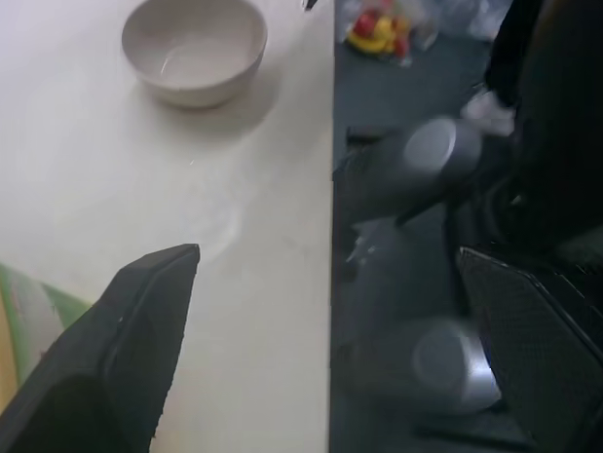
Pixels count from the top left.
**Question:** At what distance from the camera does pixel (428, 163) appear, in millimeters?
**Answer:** 414 millimeters

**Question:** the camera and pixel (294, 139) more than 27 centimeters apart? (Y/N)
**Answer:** Y

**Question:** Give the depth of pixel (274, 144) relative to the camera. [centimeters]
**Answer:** 37.0 centimeters

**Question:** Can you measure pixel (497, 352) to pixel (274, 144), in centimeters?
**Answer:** 31.6 centimeters

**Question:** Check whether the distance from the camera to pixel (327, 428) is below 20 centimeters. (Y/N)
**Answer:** N

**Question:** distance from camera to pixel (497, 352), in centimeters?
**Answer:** 8.0 centimeters

